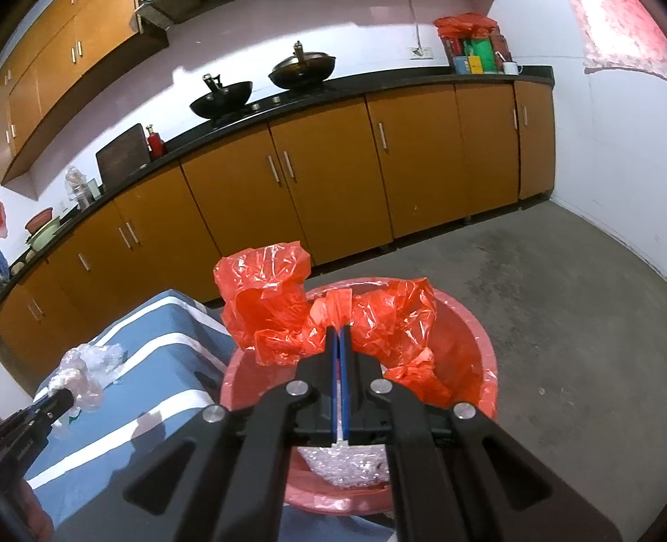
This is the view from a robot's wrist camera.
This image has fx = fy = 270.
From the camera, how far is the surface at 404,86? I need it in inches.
Approx. 32.7 in.
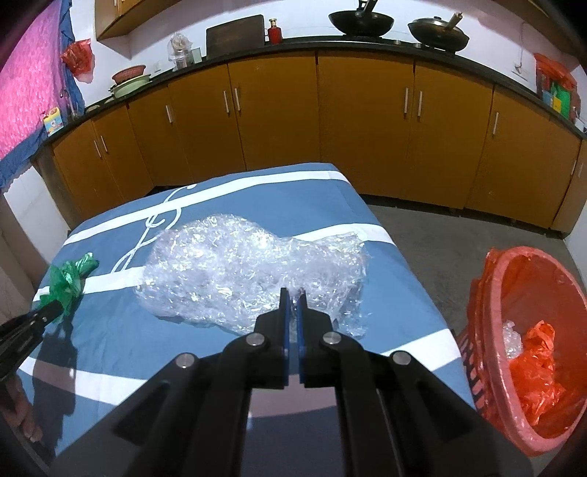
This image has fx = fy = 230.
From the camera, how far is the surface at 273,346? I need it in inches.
Approx. 3.0 in.
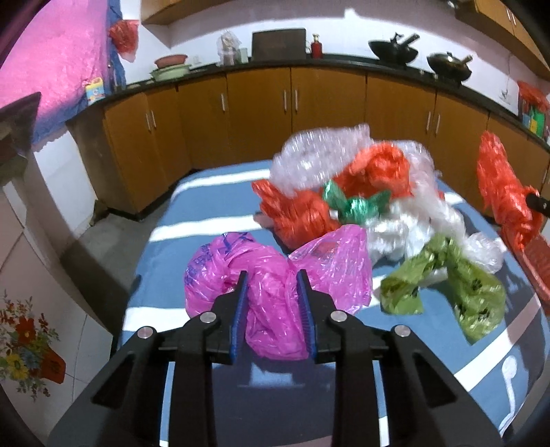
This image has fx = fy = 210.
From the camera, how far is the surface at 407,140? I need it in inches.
Approx. 34.9 in.
